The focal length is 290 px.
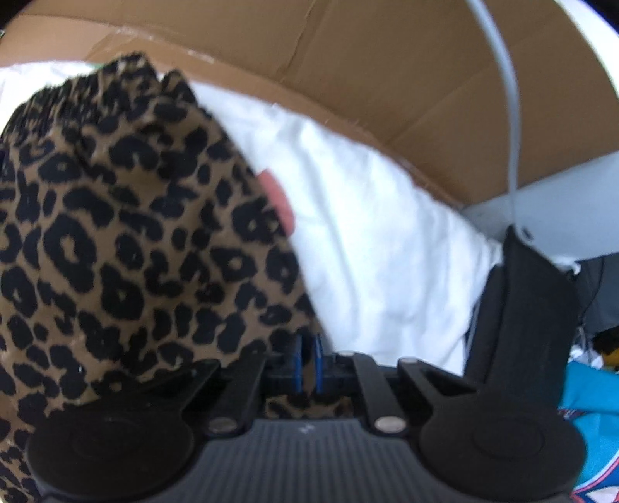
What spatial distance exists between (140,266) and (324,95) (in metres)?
0.245

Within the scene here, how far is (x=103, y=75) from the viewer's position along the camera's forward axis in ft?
0.330

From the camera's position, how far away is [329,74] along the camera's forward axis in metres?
0.224

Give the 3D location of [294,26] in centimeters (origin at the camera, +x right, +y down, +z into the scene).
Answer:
(-1.1, -21.7, 18.2)

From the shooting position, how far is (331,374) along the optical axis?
93mm

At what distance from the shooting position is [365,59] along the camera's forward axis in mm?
198

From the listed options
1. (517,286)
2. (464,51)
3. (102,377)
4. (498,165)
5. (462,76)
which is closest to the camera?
(102,377)

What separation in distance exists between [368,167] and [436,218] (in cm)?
6.4

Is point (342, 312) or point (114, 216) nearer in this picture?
point (114, 216)

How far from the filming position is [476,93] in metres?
0.182

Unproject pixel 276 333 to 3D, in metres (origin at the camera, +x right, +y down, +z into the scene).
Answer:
(-0.016, 0.036, 0.145)

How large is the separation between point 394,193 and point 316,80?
0.153m

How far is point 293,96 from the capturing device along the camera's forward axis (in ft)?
0.785

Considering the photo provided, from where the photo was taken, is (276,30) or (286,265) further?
(276,30)

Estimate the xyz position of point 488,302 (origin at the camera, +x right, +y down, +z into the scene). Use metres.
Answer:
(0.160, 0.032, 0.208)

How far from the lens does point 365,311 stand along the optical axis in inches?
6.53

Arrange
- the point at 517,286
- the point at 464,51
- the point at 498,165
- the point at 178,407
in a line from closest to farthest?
1. the point at 178,407
2. the point at 464,51
3. the point at 517,286
4. the point at 498,165

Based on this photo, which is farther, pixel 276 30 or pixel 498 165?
pixel 498 165

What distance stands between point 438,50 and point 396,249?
0.578 feet

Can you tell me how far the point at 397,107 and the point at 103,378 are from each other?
0.314 m

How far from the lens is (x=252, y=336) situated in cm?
14.0

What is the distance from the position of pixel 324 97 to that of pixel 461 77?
0.141m

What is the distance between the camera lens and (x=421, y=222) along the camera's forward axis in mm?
187
